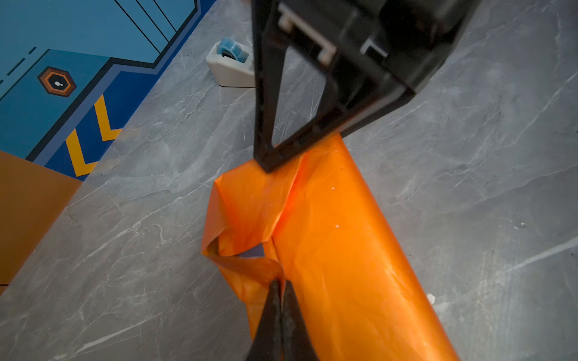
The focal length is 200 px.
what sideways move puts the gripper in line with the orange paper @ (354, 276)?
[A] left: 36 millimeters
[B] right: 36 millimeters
B
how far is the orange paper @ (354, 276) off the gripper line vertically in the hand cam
up: 4 millimeters
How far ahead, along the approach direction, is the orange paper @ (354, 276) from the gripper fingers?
6 millimeters
